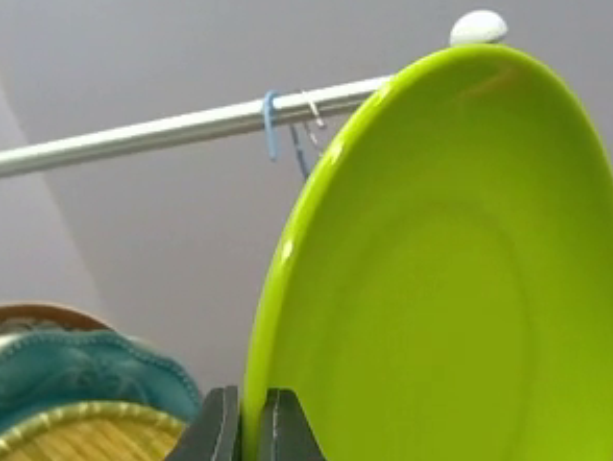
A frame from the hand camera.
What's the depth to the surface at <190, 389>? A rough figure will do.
I'd say 46 centimetres.
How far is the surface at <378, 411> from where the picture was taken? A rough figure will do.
18 centimetres from the camera.
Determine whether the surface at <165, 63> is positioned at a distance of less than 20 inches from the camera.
no
